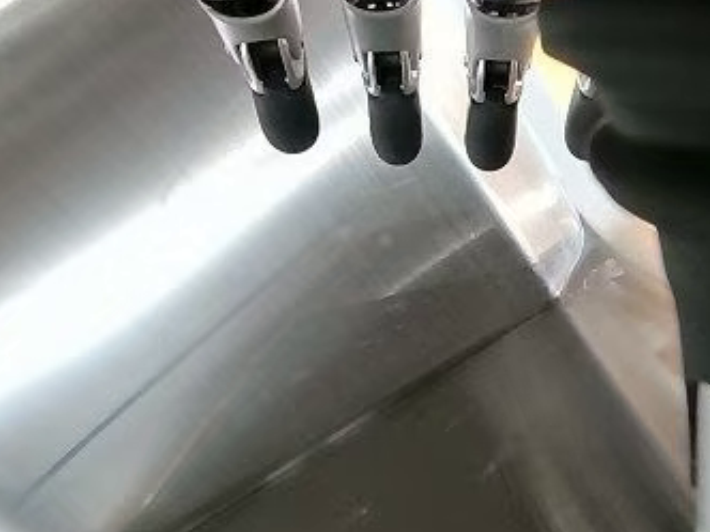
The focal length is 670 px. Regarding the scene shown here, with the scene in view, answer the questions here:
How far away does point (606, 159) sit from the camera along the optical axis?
0.202 feet

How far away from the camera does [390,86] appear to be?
0.180 metres

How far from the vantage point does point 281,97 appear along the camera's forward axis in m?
0.170

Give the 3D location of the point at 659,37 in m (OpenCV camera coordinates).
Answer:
(0.024, -0.018, 0.051)

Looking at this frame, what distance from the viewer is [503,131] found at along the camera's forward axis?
0.182 m

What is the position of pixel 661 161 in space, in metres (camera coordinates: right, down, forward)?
(0.027, -0.009, 0.056)

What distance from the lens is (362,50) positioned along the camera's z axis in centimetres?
17.2

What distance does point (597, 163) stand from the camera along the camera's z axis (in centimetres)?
6.3

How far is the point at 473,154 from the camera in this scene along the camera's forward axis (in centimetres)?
19.3

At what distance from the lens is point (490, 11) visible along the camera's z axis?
141mm

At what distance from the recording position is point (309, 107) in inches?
7.03

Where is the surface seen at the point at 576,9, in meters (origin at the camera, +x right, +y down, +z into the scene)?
(0.019, -0.022, 0.056)
